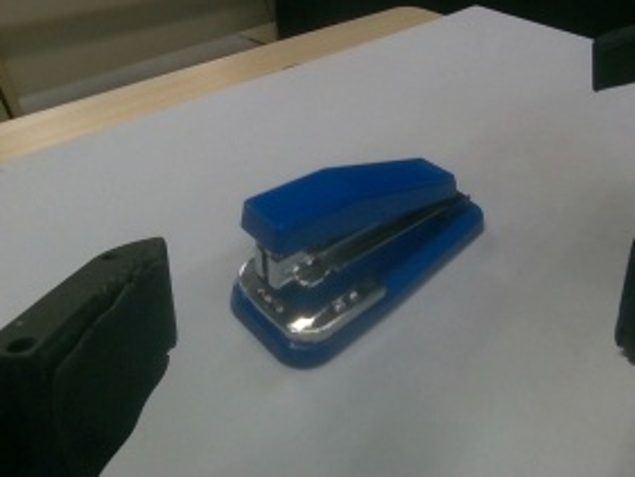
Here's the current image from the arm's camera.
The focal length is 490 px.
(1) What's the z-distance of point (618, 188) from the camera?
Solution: Roughly 0.288 m from the viewpoint.
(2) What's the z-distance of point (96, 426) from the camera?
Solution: Roughly 0.072 m from the viewpoint.
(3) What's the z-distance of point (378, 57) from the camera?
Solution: Roughly 0.434 m from the viewpoint.
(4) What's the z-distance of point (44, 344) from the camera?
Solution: Roughly 0.063 m from the viewpoint.
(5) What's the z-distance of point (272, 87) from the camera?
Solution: Roughly 0.389 m from the viewpoint.
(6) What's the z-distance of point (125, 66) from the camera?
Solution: Roughly 1.467 m from the viewpoint.
